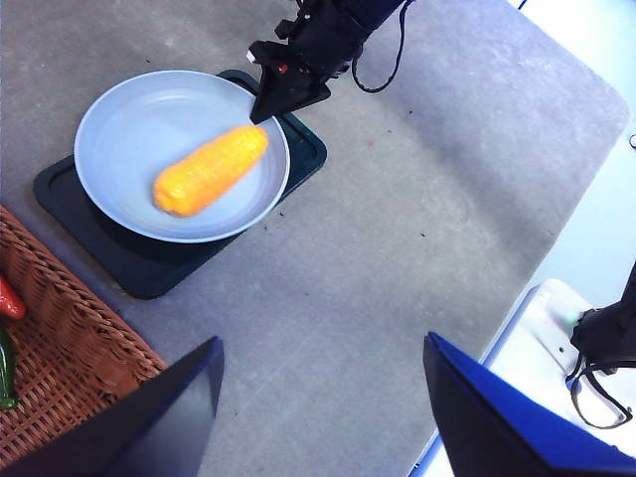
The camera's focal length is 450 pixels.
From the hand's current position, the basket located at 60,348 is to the left.
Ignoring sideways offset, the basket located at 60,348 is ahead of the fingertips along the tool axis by 8.0 inches.
